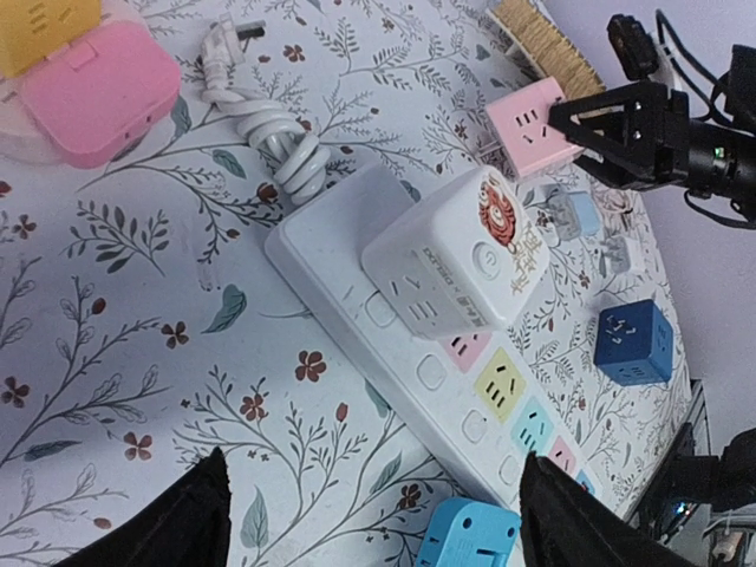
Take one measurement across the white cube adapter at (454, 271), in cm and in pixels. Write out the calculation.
True size ≈ 7.3 cm
Edge pixels: (398, 313), (527, 217)
Size in the image = √((527 − 398)² + (313 − 217)²) = 161 px
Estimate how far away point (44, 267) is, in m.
0.141
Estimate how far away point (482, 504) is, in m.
0.177
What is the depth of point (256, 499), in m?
0.166
